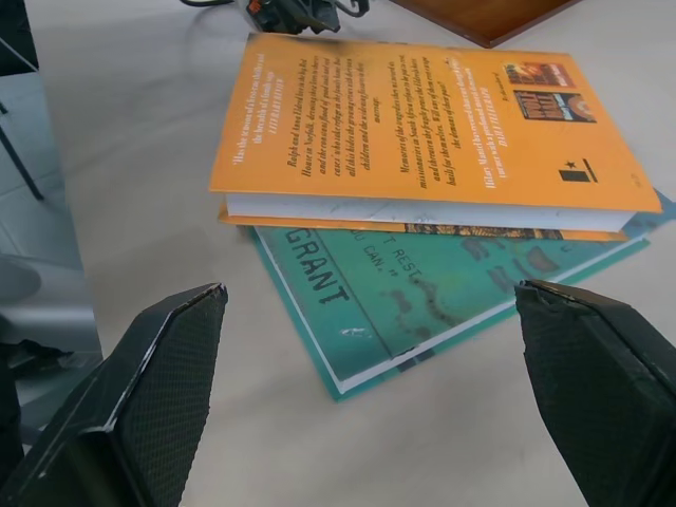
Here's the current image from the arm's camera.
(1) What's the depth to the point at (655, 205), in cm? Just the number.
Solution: 21.8
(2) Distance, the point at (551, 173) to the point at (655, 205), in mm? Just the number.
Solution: 55
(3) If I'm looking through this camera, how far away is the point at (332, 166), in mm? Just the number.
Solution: 221
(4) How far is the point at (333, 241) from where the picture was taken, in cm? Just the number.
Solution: 22.8
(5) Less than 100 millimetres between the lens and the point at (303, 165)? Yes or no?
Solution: No
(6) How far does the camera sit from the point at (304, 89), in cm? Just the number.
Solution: 26.0
